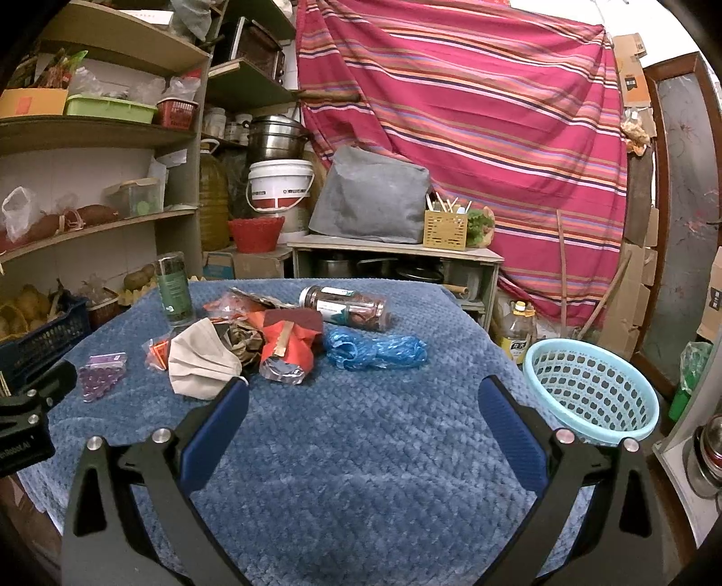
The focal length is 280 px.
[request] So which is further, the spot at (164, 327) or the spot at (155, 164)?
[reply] The spot at (155, 164) is more distant.
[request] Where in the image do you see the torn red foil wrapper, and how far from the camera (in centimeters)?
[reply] (289, 347), 29.1 centimeters
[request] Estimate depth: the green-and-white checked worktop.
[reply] I can't find the green-and-white checked worktop in this picture.
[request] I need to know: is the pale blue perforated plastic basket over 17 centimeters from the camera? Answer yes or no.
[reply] yes
